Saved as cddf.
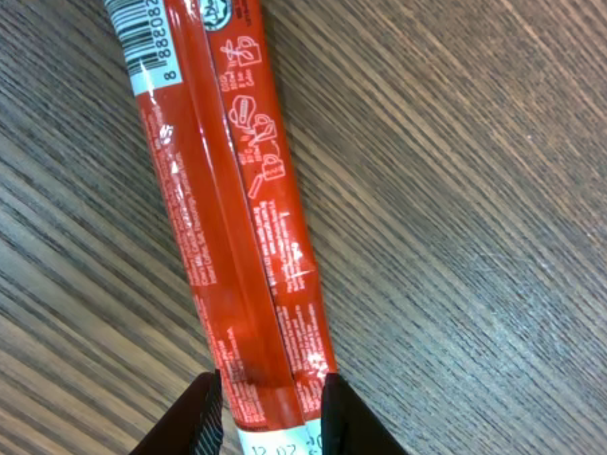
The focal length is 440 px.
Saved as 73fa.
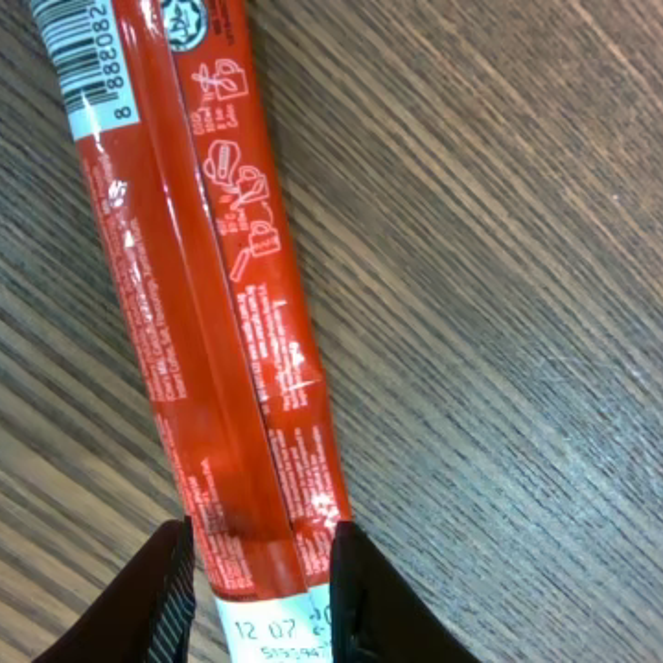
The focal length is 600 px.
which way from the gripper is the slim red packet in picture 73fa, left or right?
left
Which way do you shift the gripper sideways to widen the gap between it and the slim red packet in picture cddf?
right
